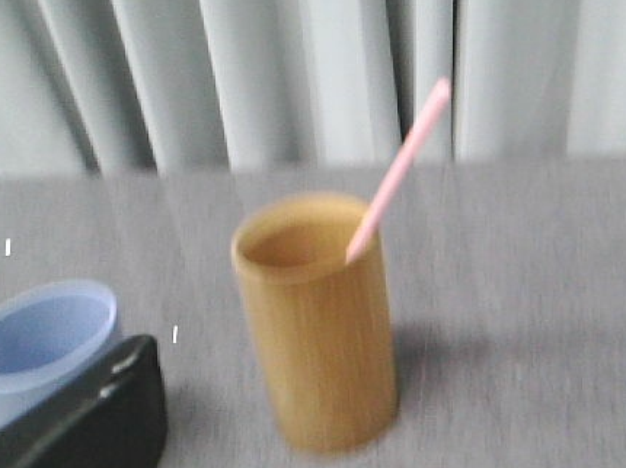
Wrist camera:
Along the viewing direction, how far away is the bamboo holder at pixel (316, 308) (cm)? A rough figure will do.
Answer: 37
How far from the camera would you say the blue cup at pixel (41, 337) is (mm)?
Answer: 420
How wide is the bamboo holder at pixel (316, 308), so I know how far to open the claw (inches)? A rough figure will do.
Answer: 3
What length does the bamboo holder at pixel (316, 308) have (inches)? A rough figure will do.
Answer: 6
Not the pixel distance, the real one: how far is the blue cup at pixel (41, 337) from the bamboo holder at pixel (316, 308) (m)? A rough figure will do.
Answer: 0.17
